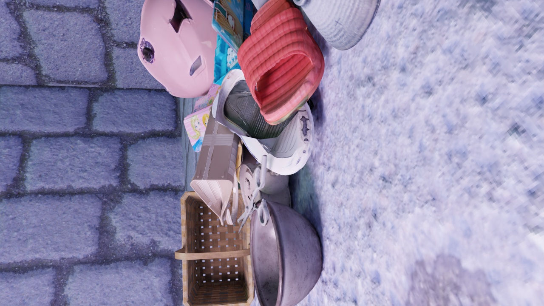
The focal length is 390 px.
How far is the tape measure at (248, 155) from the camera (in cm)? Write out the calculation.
Opposite edges: (243, 143), (243, 164)
Physical size parallel to the image plane: about 4.1 cm
Size in the image = 164 - 143 = 21 px
Distance = focal length * physical size / size in the image = 390 * 4.1 / 21 = 76.1 cm
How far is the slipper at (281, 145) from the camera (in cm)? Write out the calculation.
Opposite edges: (213, 101), (310, 149)
Physical size parallel to the image plane: about 15.5 cm
Size in the image = sqrt((310 - 213)^2 + (149 - 101)^2) = 108 px
Distance = focal length * physical size / size in the image = 390 * 15.5 / 108 = 56.0 cm
